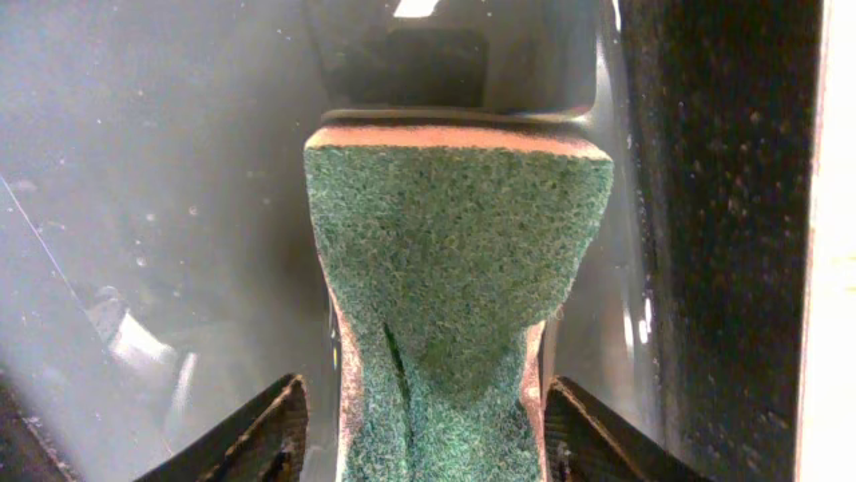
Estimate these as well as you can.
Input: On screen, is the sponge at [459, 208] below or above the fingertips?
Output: Above.
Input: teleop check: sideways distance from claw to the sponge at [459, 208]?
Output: 0.6 cm right.
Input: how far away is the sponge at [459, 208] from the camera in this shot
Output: About 7.5 cm.
